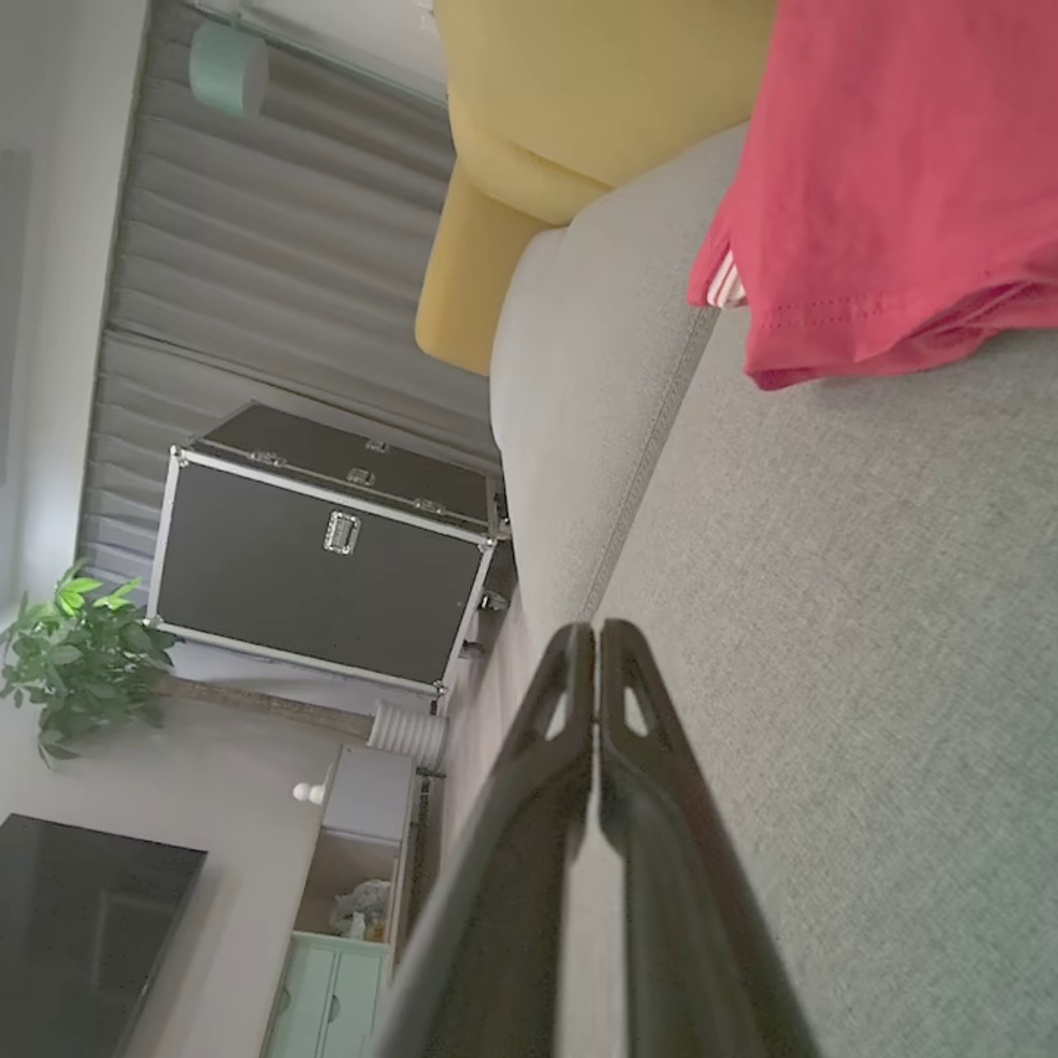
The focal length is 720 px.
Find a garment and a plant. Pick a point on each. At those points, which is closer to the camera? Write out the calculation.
Garment: pixel (1016, 152), depth ≈ 14.1 cm
Plant: pixel (88, 659), depth ≈ 304.5 cm
Depths: 14.1 < 304.5
Closer: garment
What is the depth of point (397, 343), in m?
3.502
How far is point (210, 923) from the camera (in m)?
2.607
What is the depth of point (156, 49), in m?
2.922
